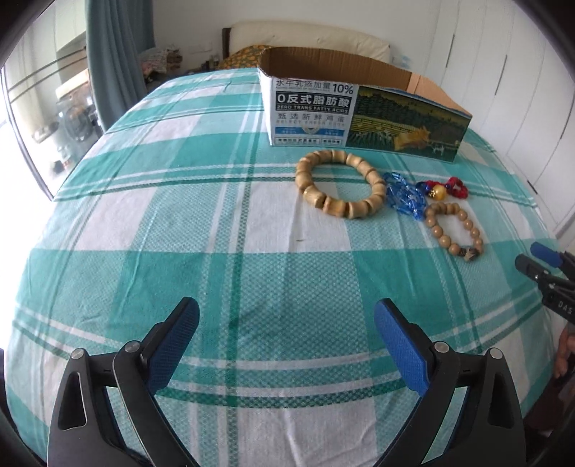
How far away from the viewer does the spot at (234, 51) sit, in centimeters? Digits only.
156.2
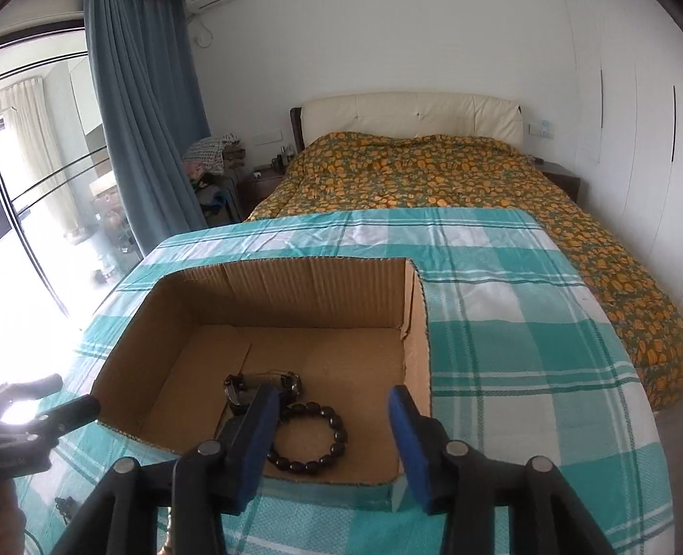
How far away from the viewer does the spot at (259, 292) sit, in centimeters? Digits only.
31.5
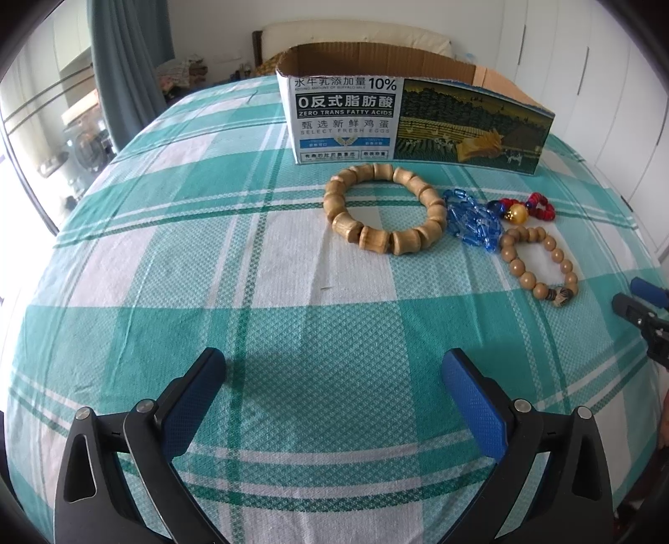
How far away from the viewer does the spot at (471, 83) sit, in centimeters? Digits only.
28.1
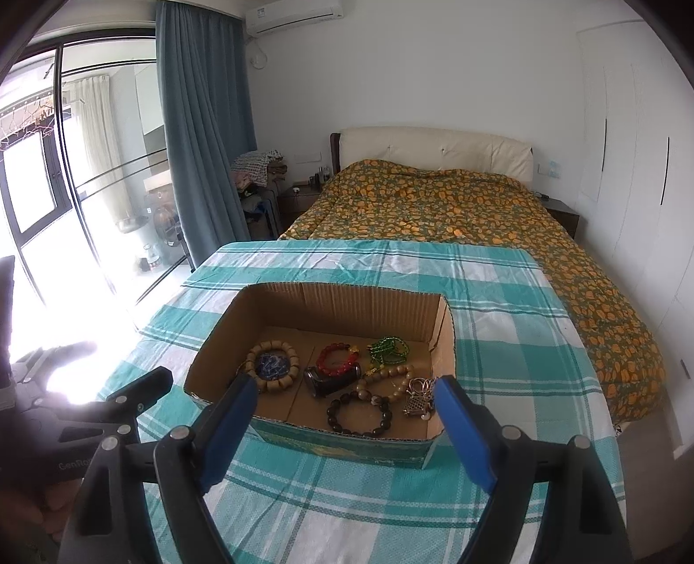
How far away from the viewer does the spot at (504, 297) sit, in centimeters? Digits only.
45.4
